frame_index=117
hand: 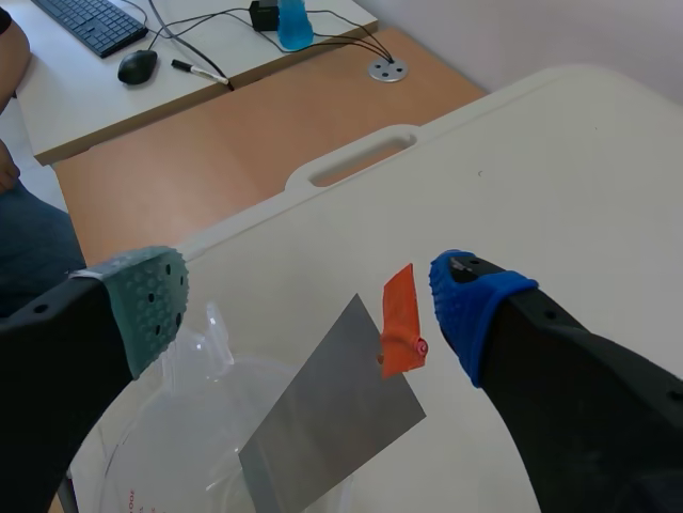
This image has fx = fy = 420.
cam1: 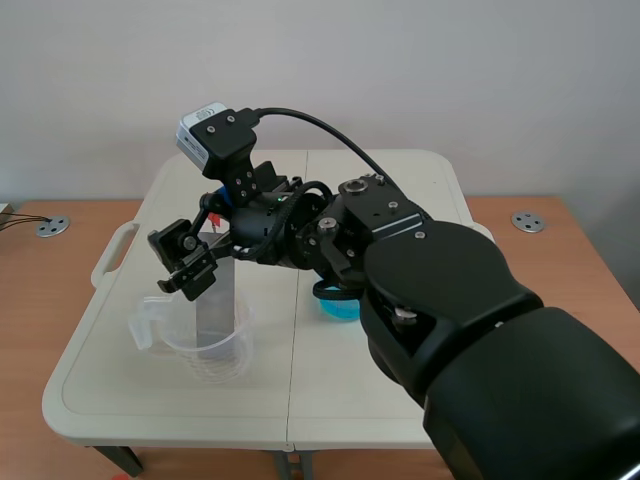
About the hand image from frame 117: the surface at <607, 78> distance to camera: 395mm
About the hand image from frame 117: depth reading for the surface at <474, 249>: 301mm
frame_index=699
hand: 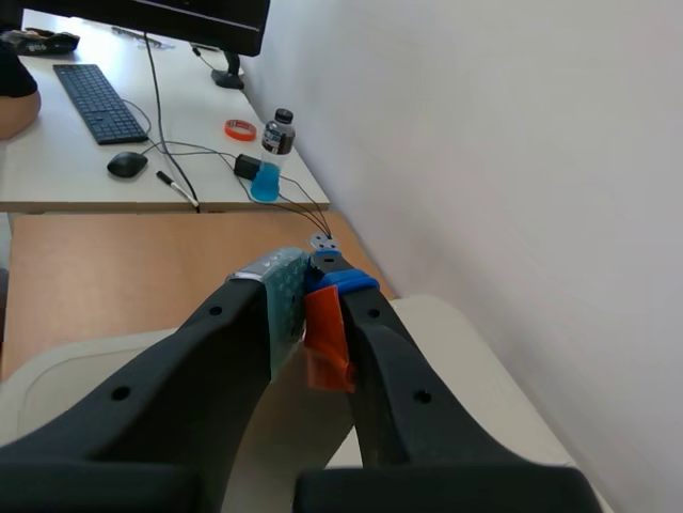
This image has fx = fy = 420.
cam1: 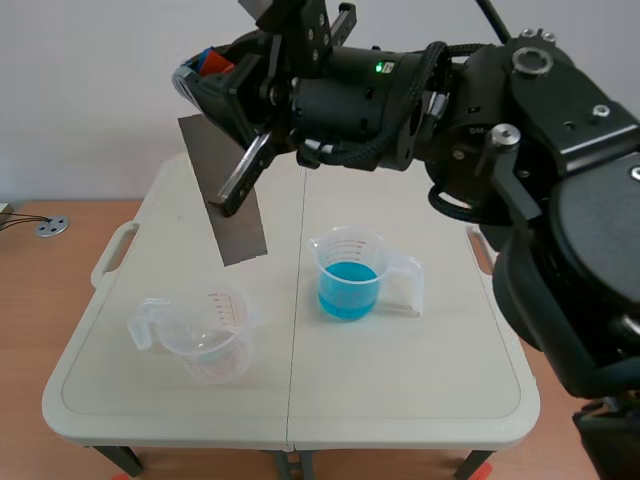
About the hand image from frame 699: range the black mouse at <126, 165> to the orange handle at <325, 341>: 949mm
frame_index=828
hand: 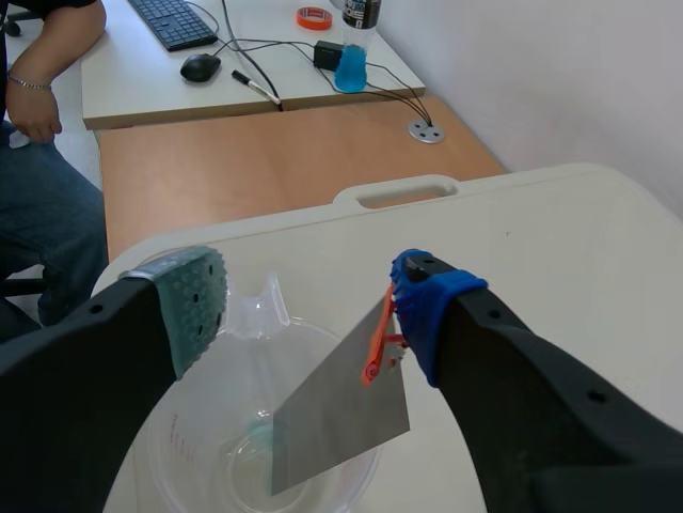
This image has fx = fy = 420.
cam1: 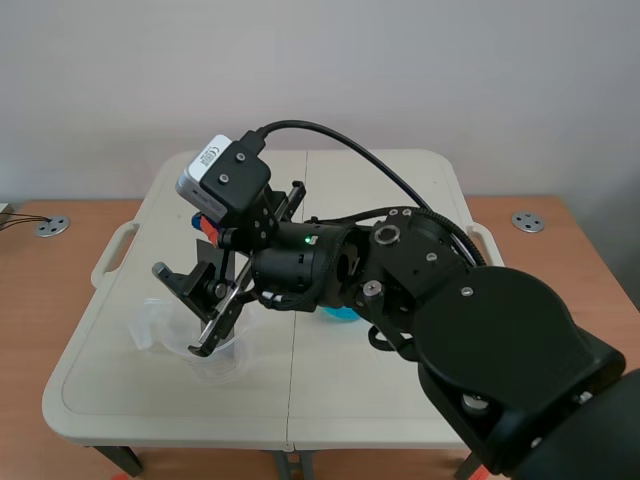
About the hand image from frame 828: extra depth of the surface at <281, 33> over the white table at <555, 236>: 608mm
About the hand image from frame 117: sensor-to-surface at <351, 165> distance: 368mm
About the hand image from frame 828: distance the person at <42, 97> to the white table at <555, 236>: 881mm
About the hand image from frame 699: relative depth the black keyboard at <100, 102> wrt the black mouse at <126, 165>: 161mm
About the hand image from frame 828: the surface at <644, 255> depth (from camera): 384mm
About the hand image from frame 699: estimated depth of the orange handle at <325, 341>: 106mm
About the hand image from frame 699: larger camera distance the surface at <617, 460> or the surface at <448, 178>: the surface at <448, 178>
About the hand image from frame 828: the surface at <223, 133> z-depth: 755mm
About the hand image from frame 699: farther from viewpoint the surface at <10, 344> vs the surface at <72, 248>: the surface at <72, 248>
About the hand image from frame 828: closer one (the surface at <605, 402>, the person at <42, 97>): the surface at <605, 402>
